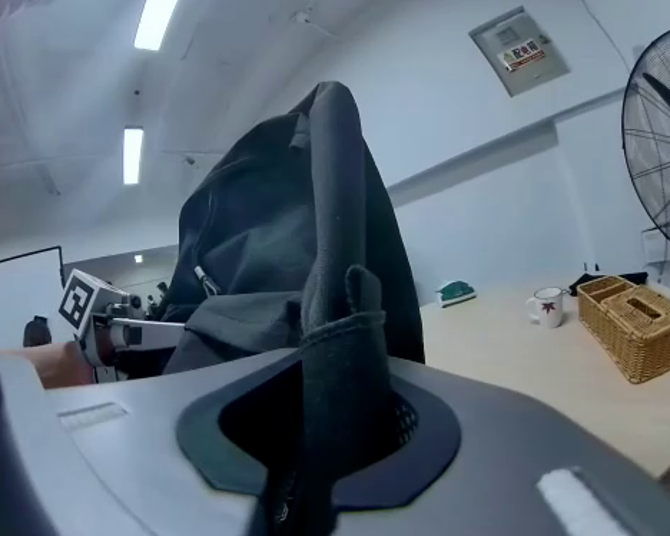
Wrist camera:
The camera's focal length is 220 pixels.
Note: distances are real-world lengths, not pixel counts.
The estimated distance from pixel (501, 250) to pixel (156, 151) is 4.07 metres.
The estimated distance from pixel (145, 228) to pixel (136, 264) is 0.74 metres.
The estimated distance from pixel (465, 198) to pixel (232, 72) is 2.58 metres.
